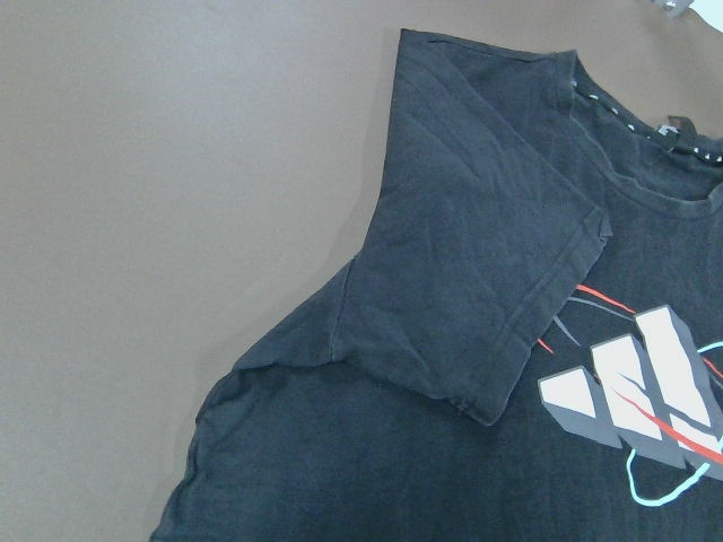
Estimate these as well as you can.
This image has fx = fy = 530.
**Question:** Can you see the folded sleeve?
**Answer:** Yes

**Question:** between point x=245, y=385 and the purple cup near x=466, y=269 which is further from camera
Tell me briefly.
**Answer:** I can't tell, because I don't see any purple cup.

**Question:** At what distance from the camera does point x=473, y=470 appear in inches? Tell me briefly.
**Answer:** The depth is 11.2 inches.

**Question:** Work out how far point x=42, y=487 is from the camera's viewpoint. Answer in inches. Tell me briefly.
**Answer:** The camera is 8.8 inches from point x=42, y=487.

